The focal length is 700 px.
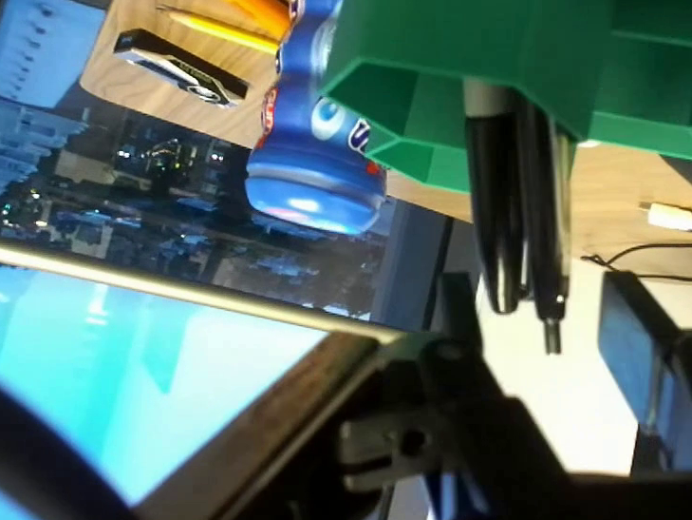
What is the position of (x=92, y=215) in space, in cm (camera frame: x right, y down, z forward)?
(-49.9, -8.9, 144.9)

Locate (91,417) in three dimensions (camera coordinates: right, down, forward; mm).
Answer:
(-508, 318, 1475)

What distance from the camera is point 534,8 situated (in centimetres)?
11.6

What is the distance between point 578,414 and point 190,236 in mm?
987

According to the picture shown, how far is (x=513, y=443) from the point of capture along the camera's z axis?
0.09m

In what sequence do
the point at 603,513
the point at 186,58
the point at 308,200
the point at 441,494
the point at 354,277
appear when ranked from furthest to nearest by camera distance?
the point at 354,277 > the point at 186,58 > the point at 308,200 > the point at 441,494 > the point at 603,513

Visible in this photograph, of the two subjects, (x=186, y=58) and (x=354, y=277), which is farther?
(x=354, y=277)

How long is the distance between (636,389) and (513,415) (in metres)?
0.06

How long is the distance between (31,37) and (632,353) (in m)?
1.34

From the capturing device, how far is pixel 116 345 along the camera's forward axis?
1473mm

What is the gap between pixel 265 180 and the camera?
26.5 centimetres

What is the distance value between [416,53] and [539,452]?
7.1cm

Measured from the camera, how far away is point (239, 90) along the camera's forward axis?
1.527 ft

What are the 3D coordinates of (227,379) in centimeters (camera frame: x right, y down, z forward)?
(-25.6, 26.2, 156.6)

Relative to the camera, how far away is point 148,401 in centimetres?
151.1

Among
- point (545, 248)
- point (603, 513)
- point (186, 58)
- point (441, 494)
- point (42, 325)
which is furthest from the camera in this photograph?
point (42, 325)

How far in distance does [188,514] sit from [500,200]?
9.1cm

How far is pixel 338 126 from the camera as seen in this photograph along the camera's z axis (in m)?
0.26

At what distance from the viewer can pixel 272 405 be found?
11.2cm

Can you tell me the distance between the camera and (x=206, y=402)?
155.7 centimetres

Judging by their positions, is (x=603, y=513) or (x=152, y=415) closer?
(x=603, y=513)

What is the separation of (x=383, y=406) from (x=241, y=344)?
1.47 m
